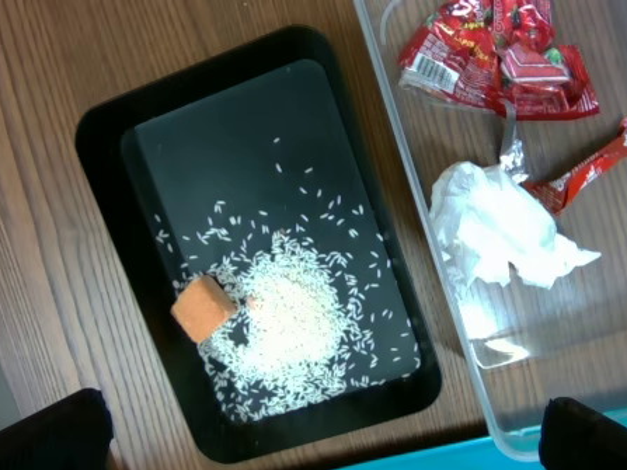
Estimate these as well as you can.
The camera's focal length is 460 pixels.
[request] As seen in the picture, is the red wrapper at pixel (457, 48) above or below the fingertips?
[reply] above
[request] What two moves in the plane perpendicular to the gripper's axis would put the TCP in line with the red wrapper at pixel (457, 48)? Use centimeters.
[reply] 9 cm to the right, 6 cm up
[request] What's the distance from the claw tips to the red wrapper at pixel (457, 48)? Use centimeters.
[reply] 28 cm
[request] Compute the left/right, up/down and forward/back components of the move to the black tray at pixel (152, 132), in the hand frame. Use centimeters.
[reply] 13 cm to the left, 0 cm up, 27 cm forward
